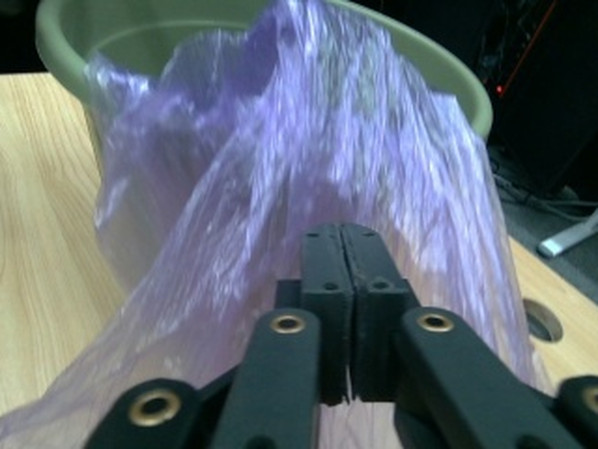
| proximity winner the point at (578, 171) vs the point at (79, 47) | the point at (79, 47) |
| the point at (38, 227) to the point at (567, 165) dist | 173.9 cm |
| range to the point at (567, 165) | 153.4 cm |
